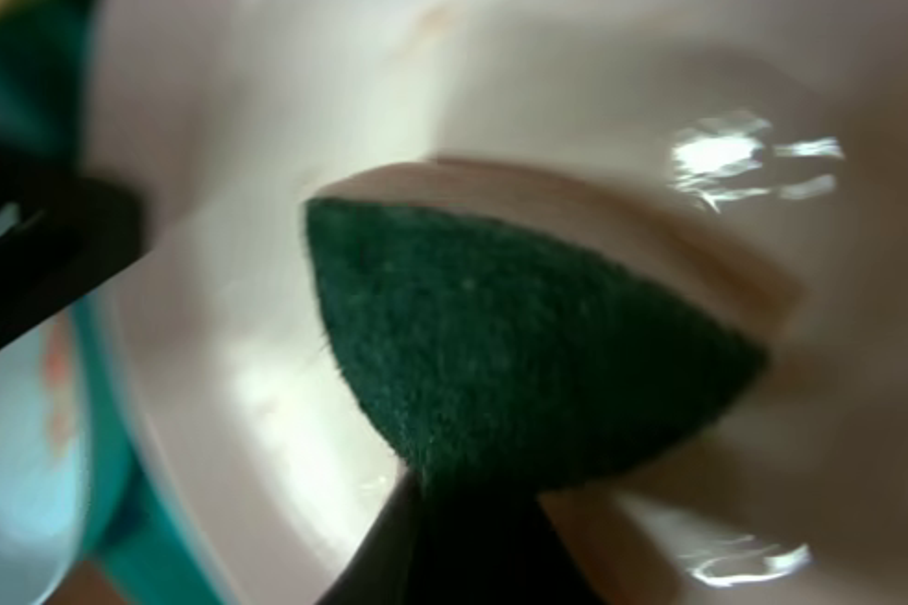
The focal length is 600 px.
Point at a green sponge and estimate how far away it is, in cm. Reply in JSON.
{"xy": [534, 367], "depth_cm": 7.3}
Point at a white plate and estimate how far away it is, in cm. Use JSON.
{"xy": [309, 61], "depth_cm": 10.5}
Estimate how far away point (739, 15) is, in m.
0.070
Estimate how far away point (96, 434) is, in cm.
15.0
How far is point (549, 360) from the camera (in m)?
0.073
